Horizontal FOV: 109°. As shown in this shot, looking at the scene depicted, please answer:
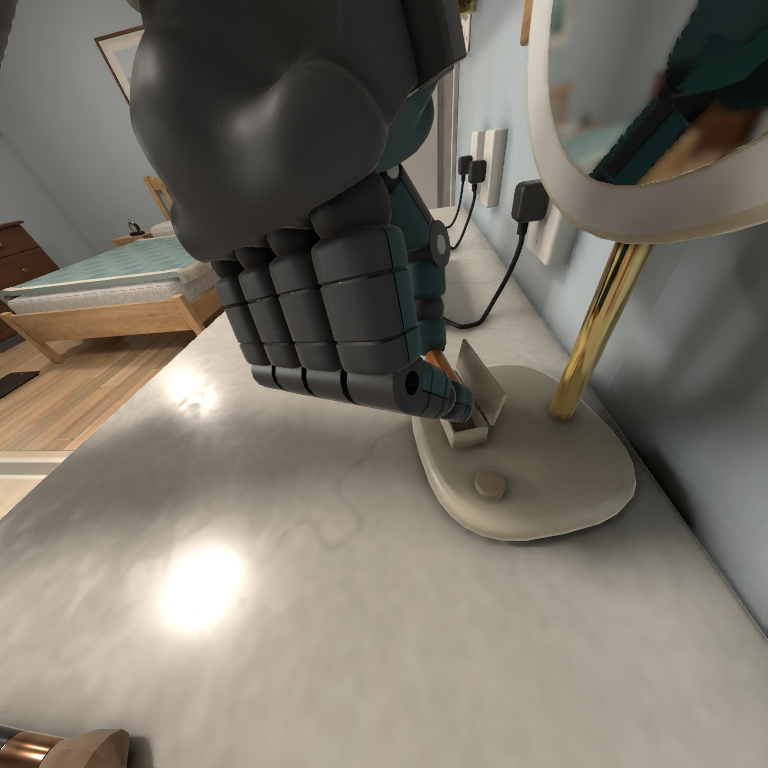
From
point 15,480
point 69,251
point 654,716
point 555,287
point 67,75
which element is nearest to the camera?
point 654,716

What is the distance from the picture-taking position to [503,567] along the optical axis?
16.1 centimetres

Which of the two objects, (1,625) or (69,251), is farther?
(69,251)

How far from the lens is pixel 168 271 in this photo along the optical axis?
1.72 metres

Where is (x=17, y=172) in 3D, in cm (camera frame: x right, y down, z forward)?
(-398.6, -230.0, 296.7)

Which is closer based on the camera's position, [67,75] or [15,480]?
[15,480]

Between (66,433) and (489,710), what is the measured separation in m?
2.34

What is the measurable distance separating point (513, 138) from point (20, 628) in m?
0.74

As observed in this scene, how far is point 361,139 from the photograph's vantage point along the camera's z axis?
0.233 feet

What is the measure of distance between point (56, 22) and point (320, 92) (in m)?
4.67

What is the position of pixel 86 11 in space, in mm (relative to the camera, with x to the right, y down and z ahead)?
(-2477, -3101, 2271)

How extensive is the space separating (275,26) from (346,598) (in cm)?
23.9

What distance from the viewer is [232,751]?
12.3 cm

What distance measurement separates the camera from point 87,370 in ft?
6.78

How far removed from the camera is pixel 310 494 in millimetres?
211

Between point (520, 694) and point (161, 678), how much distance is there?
7.15 inches

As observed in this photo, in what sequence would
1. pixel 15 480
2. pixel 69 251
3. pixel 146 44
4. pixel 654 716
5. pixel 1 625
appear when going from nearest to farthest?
pixel 146 44 < pixel 654 716 < pixel 1 625 < pixel 15 480 < pixel 69 251

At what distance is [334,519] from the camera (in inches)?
7.66

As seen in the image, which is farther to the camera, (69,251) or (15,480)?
(69,251)

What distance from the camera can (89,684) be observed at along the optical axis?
0.15 m

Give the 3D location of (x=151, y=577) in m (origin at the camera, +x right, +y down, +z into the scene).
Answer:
(-0.155, 0.129, 0.182)

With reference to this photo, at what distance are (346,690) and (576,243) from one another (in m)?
0.38

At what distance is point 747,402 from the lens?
133 millimetres
